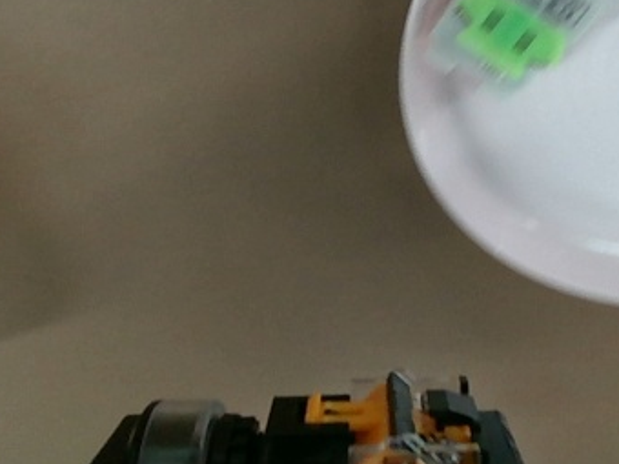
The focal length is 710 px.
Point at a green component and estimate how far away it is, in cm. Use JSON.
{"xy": [507, 35], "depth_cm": 21.7}
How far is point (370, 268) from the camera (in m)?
0.326
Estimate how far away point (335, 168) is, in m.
0.298
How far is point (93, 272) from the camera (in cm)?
37.1
